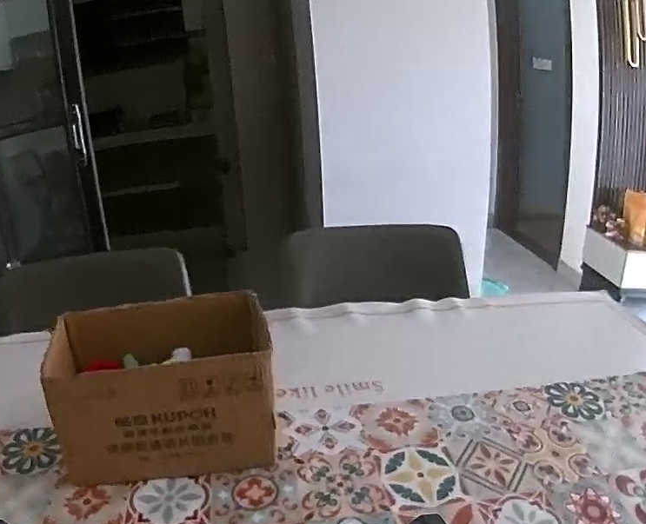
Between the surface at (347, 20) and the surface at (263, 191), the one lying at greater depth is the surface at (263, 191).
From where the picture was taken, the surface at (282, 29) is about 1.73 meters away.
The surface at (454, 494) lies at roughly 0.53 meters from the camera.
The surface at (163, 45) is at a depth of 1.76 meters.
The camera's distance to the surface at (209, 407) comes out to 0.52 meters.
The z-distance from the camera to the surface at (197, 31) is 1.76 meters.
